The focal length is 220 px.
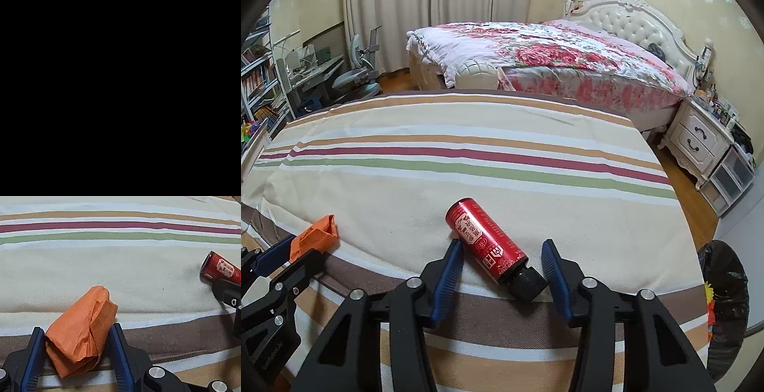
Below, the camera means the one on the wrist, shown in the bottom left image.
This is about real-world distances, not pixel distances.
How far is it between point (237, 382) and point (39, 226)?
223 mm

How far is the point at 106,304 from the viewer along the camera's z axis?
0.127 metres

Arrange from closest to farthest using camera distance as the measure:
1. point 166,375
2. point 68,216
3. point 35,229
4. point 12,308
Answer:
point 166,375
point 12,308
point 35,229
point 68,216

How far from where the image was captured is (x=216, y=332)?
0.157 meters

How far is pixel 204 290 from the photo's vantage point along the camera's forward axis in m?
0.183

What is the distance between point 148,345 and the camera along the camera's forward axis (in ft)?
0.460

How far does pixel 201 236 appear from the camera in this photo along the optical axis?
0.237m

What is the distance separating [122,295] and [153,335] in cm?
3.7

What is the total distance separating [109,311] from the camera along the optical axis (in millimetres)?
127

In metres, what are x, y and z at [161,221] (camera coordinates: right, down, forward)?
(0.050, -0.082, 0.237)

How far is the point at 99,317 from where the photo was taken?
0.119 meters

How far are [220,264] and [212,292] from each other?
0.082 ft

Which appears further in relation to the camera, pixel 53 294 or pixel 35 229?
pixel 35 229

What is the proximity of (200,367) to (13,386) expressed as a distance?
119 millimetres

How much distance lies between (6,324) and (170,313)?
11.6 cm

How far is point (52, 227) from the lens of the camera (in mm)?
195

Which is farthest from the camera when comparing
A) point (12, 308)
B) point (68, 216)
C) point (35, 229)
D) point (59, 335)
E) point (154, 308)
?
point (68, 216)

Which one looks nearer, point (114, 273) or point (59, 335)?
point (59, 335)

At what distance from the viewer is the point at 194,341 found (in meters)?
0.149

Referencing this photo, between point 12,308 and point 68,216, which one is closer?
point 12,308

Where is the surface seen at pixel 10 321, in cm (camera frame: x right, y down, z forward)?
(-7.2, 1.9, 12.8)

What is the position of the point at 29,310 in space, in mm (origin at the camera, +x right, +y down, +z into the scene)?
(-61, 12, 136)

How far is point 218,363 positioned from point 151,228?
0.151m
